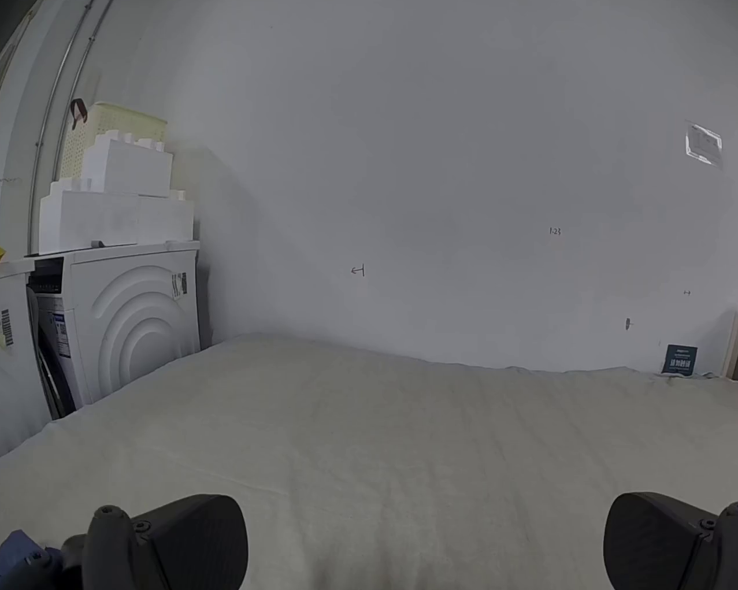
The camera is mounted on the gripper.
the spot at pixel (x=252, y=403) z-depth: 63.5 centimetres
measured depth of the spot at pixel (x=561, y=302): 95.9 centimetres
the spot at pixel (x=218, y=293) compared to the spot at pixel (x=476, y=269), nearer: the spot at pixel (x=476, y=269)
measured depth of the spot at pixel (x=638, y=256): 87.6 centimetres
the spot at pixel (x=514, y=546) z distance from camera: 28.1 centimetres
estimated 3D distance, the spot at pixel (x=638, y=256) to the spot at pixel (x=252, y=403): 125.3 centimetres
